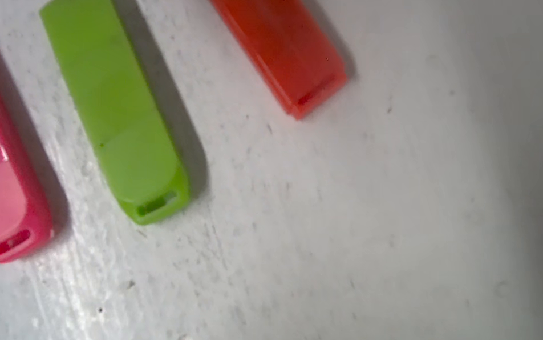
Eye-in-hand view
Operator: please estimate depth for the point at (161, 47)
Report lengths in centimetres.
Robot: about 10 centimetres
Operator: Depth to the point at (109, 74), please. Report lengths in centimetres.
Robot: about 9 centimetres
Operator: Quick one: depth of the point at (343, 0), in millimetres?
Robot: about 103 millimetres
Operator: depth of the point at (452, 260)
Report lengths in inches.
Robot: about 4 inches
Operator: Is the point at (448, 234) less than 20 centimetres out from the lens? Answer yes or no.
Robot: yes
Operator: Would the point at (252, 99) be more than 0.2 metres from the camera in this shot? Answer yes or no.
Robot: no
